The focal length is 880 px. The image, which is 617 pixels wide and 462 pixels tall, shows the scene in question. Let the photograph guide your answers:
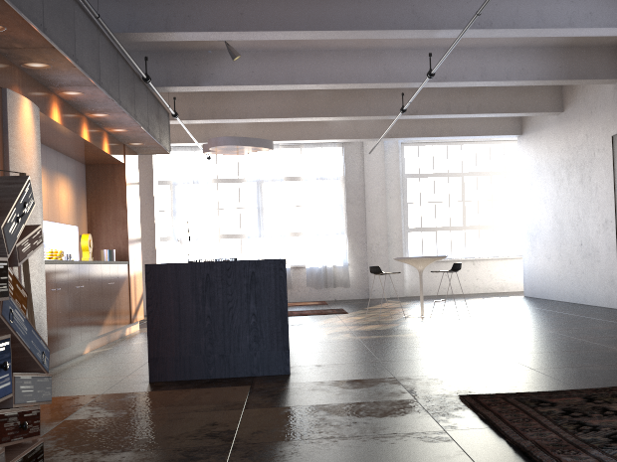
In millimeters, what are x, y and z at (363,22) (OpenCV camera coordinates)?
(614, -2313, 9790)

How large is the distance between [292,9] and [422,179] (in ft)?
39.9

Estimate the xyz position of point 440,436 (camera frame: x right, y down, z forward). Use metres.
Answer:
(0.67, 1.05, 4.43)

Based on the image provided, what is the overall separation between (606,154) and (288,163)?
9.28 m

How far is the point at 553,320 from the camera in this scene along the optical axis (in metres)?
11.6

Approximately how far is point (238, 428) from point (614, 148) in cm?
997

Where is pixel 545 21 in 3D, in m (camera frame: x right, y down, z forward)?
(2.69, -2.39, 9.84)

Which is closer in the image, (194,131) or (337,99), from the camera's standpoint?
(337,99)

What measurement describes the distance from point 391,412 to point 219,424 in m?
1.01

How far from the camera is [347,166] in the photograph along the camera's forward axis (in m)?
21.2

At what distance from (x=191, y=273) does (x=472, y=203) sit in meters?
15.1

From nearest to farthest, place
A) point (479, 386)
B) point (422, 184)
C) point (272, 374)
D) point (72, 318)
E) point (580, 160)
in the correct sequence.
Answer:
1. point (479, 386)
2. point (272, 374)
3. point (72, 318)
4. point (580, 160)
5. point (422, 184)

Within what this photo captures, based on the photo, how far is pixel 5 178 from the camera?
3509 mm

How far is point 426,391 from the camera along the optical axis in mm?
5948

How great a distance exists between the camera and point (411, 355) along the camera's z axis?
8.27 m

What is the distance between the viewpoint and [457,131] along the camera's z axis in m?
18.5

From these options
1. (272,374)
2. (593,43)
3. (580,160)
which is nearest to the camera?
(272,374)

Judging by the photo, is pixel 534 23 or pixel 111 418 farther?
pixel 534 23

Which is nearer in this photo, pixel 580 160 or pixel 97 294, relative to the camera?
pixel 97 294

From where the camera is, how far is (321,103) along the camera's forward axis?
1559cm

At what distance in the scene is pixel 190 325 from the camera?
288 inches

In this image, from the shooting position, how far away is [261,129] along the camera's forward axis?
1842 centimetres

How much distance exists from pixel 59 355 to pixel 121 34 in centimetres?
348
